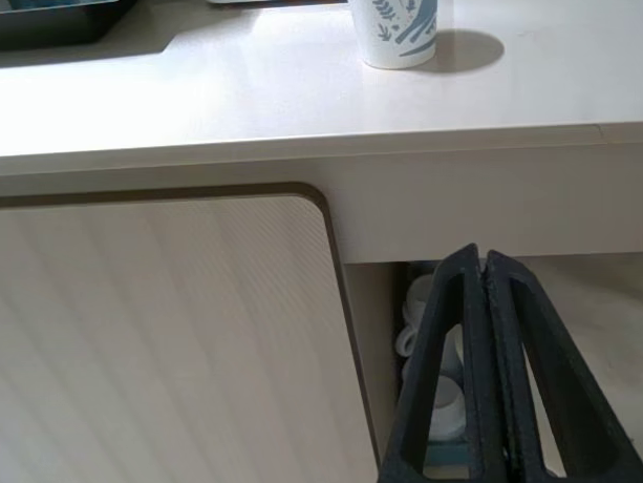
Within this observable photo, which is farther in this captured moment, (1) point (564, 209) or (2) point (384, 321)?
(2) point (384, 321)

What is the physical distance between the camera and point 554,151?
1.323 ft

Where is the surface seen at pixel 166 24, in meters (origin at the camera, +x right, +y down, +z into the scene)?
(-0.125, -0.178, 0.608)

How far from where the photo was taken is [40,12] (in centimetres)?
57.1

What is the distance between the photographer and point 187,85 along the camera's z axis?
19.89 inches

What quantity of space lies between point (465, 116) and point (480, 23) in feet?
0.471

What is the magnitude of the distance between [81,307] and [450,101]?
0.307 metres

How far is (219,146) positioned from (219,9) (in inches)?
9.15

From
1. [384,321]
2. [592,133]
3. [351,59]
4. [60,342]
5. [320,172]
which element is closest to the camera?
[592,133]

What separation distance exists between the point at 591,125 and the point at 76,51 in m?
0.406

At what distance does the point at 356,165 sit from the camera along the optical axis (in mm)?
434

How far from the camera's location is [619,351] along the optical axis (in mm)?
663

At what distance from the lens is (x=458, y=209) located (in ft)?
1.453

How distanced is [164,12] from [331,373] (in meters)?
0.344

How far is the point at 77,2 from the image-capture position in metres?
0.541

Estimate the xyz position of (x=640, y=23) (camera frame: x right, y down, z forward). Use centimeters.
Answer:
(23.4, -16.0, 48.3)

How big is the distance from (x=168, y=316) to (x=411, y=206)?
0.204 metres

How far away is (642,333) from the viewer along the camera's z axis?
659 mm

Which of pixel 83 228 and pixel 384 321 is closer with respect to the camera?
pixel 83 228

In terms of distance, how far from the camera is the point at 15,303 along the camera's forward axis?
1.769ft

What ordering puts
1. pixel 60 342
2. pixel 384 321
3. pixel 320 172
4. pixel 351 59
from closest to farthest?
1. pixel 320 172
2. pixel 351 59
3. pixel 60 342
4. pixel 384 321

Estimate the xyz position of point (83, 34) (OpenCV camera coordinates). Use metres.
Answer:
(-0.183, -0.162, 0.586)

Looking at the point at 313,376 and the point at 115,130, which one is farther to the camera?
the point at 313,376
